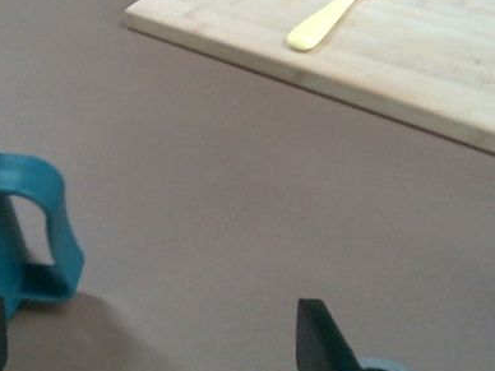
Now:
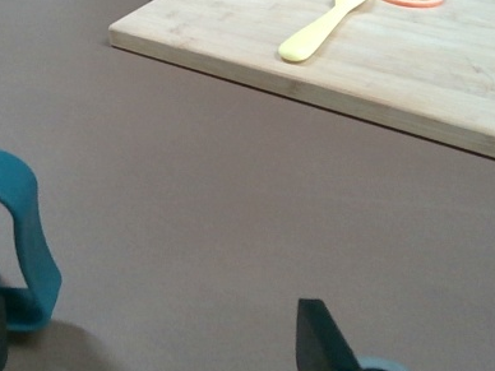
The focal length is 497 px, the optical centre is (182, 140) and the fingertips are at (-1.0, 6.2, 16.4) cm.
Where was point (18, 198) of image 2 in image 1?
[49, 198]
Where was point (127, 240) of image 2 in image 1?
[141, 221]
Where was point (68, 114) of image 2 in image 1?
[87, 98]
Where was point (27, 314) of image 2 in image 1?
[54, 288]
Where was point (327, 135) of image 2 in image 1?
[328, 124]
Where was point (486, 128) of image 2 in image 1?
[478, 122]
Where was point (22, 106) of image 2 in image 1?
[45, 90]
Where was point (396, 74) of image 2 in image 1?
[398, 64]
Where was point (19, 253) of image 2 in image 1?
[49, 238]
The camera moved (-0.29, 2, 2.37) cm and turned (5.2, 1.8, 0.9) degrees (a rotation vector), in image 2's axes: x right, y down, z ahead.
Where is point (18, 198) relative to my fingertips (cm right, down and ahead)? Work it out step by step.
In image 1: (49, 198)
Lens distortion: small
Corrected for the turn = (49, 198) rotated by (-5.2, -1.8, -0.9) degrees = (31, 247)
Parallax in y = 247 - 198 = 49 px
Pixels from centre = 247 - 140 = 107 px
Depth = (focal length * move down - pixels from centre * move ahead) / parallax = (497 * 2 - 107 * 2.37) / 49 = (994 - 253.59) / 49 = 740.41 / 49 = 15.1 cm
Right of the camera = (x - centre x) * depth / focal length = (18 - 182) * 15.1 / 497 = -5.0 cm
Down from the camera = (y - centre y) * depth / focal length = (198 - 140) * 15.1 / 497 = 1.8 cm
From the fingertips = (right, down, depth) - fingertips = (-5.0, 1.8, 15.1) - (-1.0, 6.2, 16.4) = (-4.0, -4.4, -1.3) cm
Is that point where the fingertips would close? no
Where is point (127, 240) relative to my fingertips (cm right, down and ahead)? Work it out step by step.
In image 1: (141, 221)
Lens distortion: small
Corrected for the turn = (141, 221) rotated by (-5.2, -1.8, -0.9) degrees = (126, 269)
Parallax in y = 269 - 240 = 29 px
Pixels from centre = 269 - 140 = 129 px
Depth = (focal length * move down - pixels from centre * move ahead) / parallax = (497 * 2 - 129 * 2.37) / 29 = (994 - 305.73) / 29 = 688.27 / 29 = 23.7 cm
Right of the camera = (x - centre x) * depth / focal length = (127 - 182) * 23.7 / 497 = -2.6 cm
Down from the camera = (y - centre y) * depth / focal length = (240 - 140) * 23.7 / 497 = 4.8 cm
From the fingertips = (right, down, depth) - fingertips = (-2.6, 4.8, 23.7) - (-1.0, 6.2, 16.4) = (-1.6, -1.4, 7.3) cm
Is that point where the fingertips would close? no
